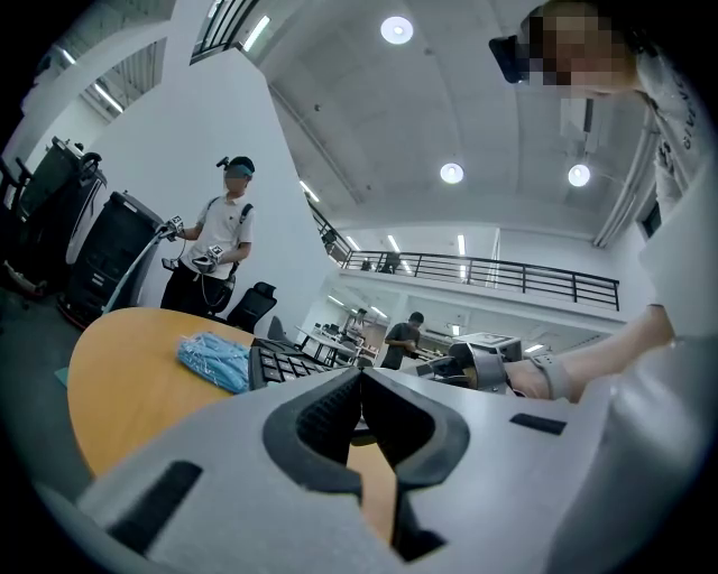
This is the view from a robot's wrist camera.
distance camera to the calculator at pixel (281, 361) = 6.2 in.
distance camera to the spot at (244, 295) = 77.6 in.
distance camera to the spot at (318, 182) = 204.0 in.
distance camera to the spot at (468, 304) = 130.2 in.
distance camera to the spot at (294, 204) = 91.2 in.
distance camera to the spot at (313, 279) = 117.9 in.
